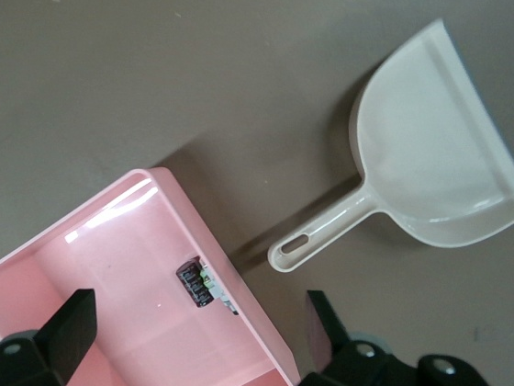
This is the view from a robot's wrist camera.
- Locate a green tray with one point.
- Not visible
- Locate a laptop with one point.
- Not in the image
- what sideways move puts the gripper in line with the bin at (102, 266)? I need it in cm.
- 14.6 centimetres left
